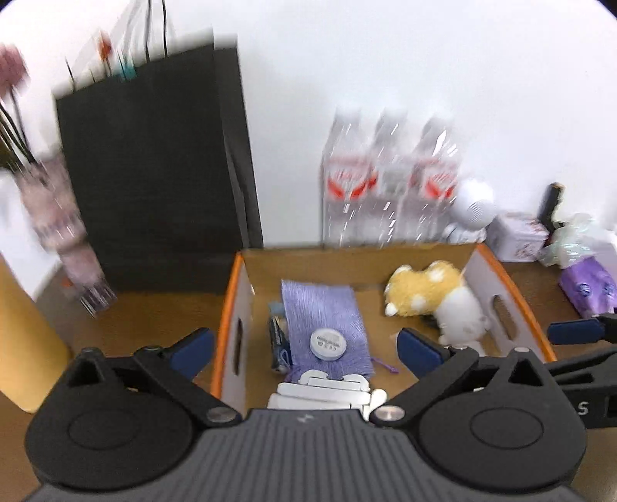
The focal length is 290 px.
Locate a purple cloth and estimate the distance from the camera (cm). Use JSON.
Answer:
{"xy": [322, 309], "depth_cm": 35.4}

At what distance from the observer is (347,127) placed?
1.135ft

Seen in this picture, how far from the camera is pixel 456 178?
1.344 ft

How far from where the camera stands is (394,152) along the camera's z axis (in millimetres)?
373

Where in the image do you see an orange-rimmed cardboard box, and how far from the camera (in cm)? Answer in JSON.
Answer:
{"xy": [228, 305], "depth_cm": 28.8}

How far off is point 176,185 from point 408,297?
0.304m

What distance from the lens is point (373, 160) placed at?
0.372 meters

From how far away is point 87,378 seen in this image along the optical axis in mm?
70

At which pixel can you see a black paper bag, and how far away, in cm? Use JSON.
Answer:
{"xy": [154, 162], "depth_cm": 28.9}

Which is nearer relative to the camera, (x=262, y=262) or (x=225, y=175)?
(x=225, y=175)

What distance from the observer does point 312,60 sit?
1.039ft

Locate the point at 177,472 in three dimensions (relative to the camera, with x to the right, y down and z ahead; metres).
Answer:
(-0.024, 0.039, 0.039)

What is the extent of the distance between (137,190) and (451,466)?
1.252 feet

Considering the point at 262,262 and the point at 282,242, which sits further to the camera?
the point at 282,242

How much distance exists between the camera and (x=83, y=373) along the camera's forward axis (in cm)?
6.9

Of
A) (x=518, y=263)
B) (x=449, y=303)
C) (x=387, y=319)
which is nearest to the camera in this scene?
(x=449, y=303)

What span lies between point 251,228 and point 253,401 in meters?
0.241

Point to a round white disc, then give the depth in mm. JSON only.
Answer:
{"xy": [328, 344], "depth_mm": 310}

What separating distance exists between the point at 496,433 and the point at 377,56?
1.346 feet

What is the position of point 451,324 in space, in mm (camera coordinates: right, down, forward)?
(164, 74, 294)

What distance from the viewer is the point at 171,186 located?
0.306 metres
